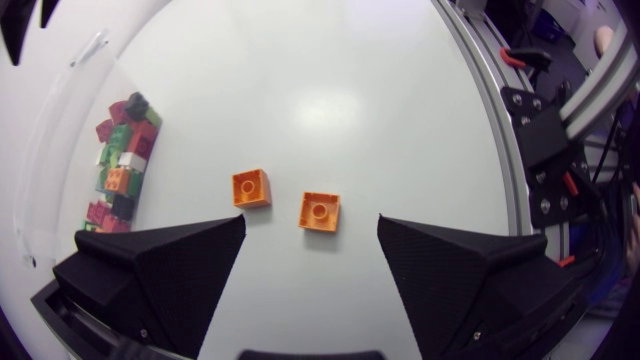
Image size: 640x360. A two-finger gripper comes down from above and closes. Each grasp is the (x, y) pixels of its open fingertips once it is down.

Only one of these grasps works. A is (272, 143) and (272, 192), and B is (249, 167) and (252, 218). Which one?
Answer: B

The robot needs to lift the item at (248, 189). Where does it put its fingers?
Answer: [[230, 196], [279, 186]]

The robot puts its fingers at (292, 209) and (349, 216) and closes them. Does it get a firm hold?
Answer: Yes

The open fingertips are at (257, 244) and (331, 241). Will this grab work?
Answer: No

